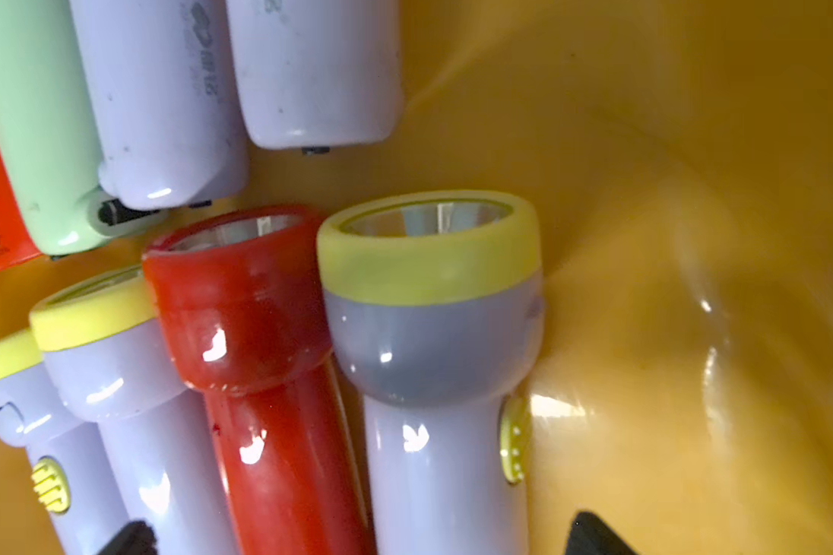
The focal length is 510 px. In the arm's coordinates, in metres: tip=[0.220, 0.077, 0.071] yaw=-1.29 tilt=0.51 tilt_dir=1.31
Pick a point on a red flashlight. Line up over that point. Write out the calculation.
Red flashlight: pixel (268, 405)
Going straight down, the gripper lands at: (379, 484)
Error right in the picture ≈ -0.028 m
Error up in the picture ≈ 0.010 m
Picture right, in the arm's axes = (cos(yaw), sin(yaw)) = (cos(-1.29), sin(-1.29)) = (0.277, -0.961)
Picture up, in the arm's axes = (-sin(yaw), cos(yaw)) = (0.961, 0.277)
Move = error right × picture right + error up × picture up = -0.028 × (0.277, -0.961) + 0.010 × (0.961, 0.277) = (0.002, 0.030) m
Goal = tip + move = (0.220, 0.077) + (0.002, 0.030) = (0.222, 0.107) m
Length of the move = √(0.002² + 0.030²) = 0.030 m
Already lined up (within 0.02 m)? 0.030 ≥ 0.02, so no
